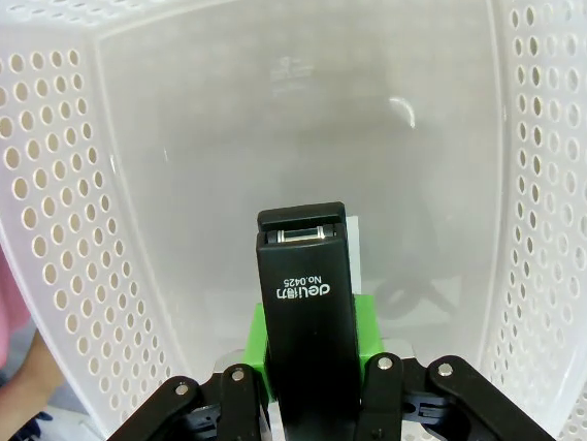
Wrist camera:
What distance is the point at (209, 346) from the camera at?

20.7 centimeters.

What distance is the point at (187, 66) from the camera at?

15.0 centimeters.

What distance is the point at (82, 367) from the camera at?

13.9 centimeters.

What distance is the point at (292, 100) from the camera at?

15.2 centimeters.

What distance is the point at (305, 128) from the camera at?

15.7 centimeters.

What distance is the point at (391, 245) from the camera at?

17.4 centimeters.

